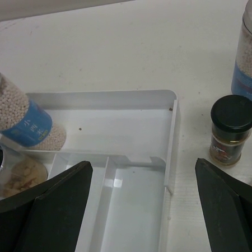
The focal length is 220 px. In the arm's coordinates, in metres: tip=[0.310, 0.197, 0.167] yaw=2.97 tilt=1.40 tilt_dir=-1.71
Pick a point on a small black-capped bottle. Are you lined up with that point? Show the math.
Small black-capped bottle: pixel (232, 131)
Going straight down, the gripper lands at: (174, 209)
Gap right in the image ≈ 0.070 m
Gap up in the image ≈ 0.043 m
Image right, in the arm's axes = (cos(yaw), sin(yaw)) = (cos(2.97), sin(2.97)) = (-0.985, 0.171)
Image up, in the arm's axes = (-sin(yaw), cos(yaw)) = (-0.171, -0.985)
Move = gap right · image right + gap up · image up = 0.070 · (-0.985, 0.171) + 0.043 · (-0.171, -0.985) = (-0.076, -0.030) m
New position = tip + move = (0.310, 0.197) + (-0.076, -0.030) = (0.234, 0.167) m
Length of the move = √((-0.076)² + (-0.030)²) = 0.082 m
Lined up (within 0.02 m)? 0.082 ≥ 0.02, so no
